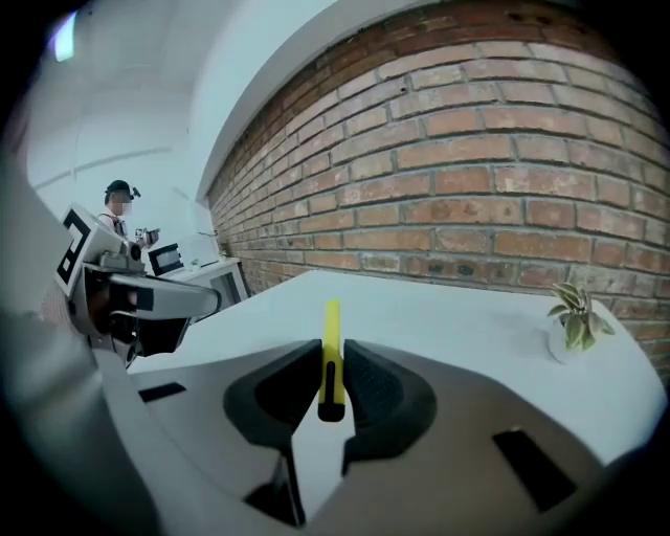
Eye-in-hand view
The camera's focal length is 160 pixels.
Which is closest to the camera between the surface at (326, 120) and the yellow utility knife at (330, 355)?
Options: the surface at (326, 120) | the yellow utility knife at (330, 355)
the yellow utility knife at (330, 355)
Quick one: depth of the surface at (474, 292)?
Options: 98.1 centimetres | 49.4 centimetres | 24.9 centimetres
24.9 centimetres
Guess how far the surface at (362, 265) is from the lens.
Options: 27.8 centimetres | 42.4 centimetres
42.4 centimetres
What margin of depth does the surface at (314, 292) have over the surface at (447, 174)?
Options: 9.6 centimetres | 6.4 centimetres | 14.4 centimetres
14.4 centimetres
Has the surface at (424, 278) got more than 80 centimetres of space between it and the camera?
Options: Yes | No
No
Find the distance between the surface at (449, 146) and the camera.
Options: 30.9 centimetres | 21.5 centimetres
21.5 centimetres
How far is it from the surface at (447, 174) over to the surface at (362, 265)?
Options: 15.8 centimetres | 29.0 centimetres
29.0 centimetres
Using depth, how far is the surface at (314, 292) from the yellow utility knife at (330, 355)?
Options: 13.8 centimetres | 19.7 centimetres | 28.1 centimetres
28.1 centimetres
